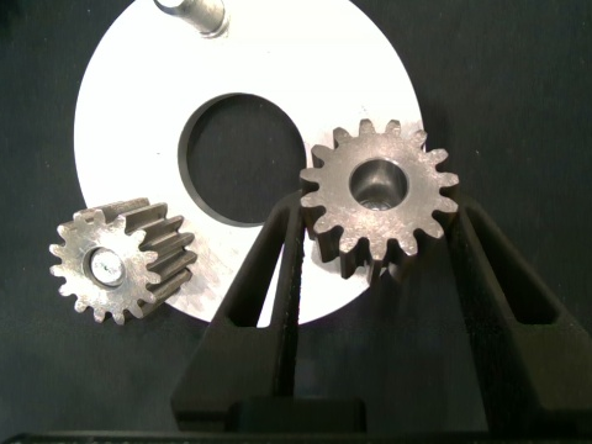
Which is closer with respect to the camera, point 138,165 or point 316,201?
point 316,201

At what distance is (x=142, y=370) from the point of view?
7.68 inches

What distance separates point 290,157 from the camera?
0.513 feet

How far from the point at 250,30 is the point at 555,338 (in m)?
0.132

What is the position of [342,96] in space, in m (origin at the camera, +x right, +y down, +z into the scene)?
(0.017, -0.044, 0.141)

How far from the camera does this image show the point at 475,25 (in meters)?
0.133

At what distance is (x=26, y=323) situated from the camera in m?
0.203

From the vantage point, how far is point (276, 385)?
0.069 metres

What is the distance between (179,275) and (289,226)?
0.073m

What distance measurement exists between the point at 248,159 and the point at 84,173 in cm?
6.6

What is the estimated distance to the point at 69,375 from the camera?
20.5cm

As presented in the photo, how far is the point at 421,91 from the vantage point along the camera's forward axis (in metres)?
0.142

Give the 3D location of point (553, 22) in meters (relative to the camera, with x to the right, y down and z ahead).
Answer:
(0.088, -0.068, 0.128)

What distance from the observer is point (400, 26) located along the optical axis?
13.9 centimetres

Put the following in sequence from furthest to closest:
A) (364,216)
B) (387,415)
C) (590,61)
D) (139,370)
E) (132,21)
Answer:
(139,370)
(387,415)
(132,21)
(590,61)
(364,216)

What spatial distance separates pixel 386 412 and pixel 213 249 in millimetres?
103

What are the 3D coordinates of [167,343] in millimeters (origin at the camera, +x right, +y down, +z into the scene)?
(-58, 55, 189)

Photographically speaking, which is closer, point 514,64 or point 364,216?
point 364,216

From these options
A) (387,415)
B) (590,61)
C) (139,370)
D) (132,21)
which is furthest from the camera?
(139,370)

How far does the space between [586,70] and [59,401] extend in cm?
27.1

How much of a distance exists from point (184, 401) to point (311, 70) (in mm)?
114

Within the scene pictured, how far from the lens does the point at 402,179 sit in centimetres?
10.6

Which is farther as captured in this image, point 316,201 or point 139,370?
point 139,370
